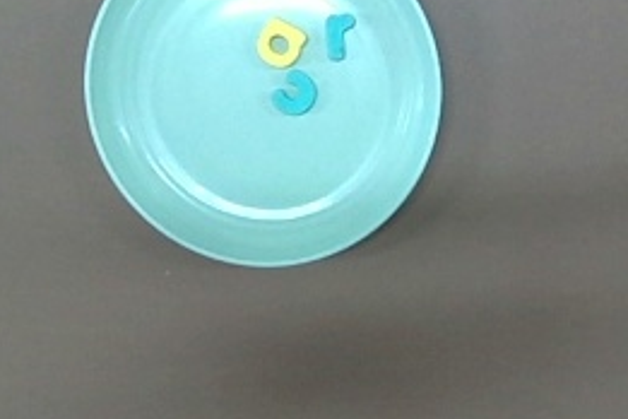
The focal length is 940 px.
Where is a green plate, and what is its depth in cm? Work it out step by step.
Location: (167, 157)
Opposite edges: (85, 86), (443, 86)
Span in pixels = 443 − 85 = 358 px
Real span ≈ 19.8 cm
Distance from the camera = focal length × real span / span in pixels = 940 × 19.8 / 358 = 52.0 cm
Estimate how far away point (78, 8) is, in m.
0.533
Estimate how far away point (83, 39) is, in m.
0.536
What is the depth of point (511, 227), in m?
0.547
